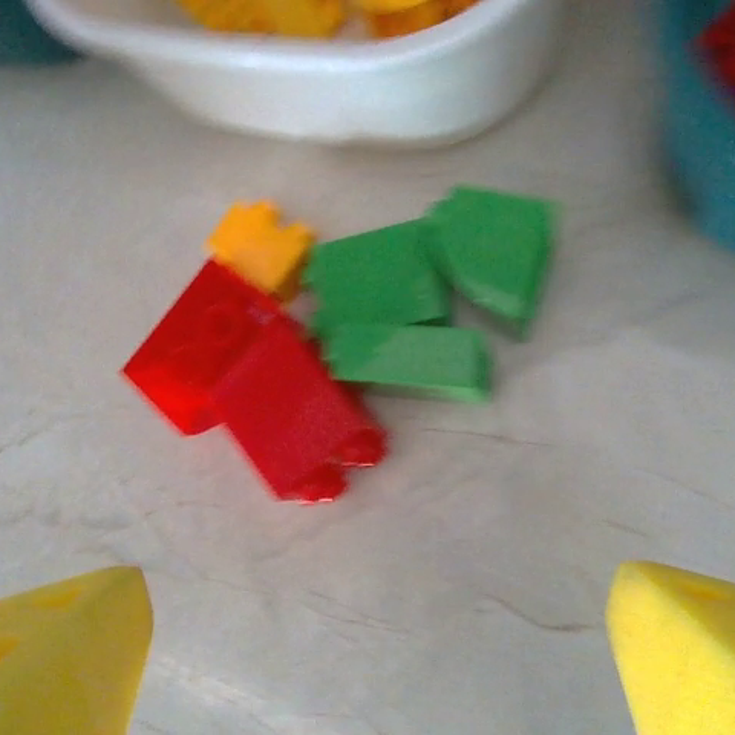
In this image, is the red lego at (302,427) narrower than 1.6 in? yes
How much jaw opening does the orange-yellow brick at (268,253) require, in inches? 0.8
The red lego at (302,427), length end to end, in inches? 1.9
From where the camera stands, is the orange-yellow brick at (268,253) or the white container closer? white container
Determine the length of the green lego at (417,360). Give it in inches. 1.7
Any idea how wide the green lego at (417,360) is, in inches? 0.7
